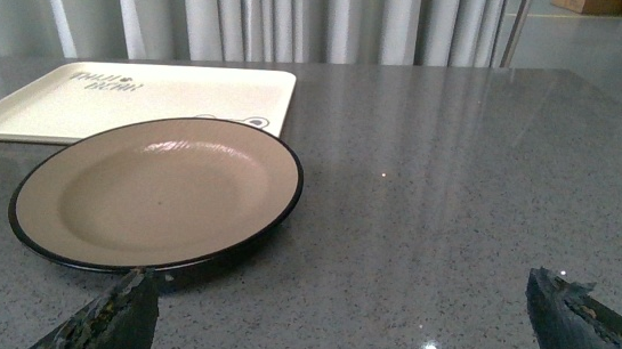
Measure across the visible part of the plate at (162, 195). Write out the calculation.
True size ≈ 21.6 cm
Edges: (14, 194), (299, 194)
Apparent size = 299 - 14 = 285 px
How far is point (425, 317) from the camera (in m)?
0.305
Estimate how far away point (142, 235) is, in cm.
36.0
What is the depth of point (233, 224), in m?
0.353
